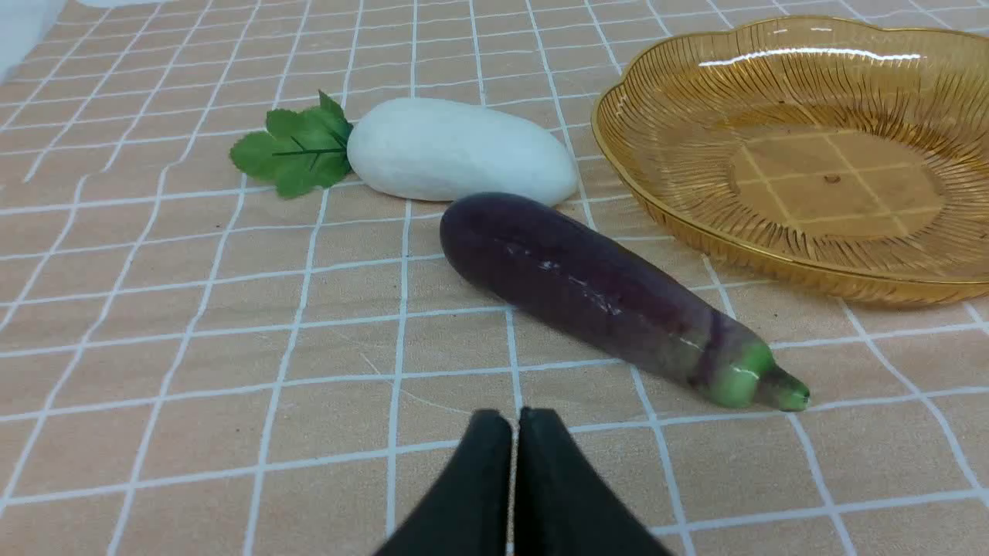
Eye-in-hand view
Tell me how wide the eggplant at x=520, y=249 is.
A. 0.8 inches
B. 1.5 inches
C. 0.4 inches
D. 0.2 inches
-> B
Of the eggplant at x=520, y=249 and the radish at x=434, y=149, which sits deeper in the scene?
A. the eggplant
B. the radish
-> B
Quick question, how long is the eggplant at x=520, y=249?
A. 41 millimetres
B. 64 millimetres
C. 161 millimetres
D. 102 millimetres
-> C
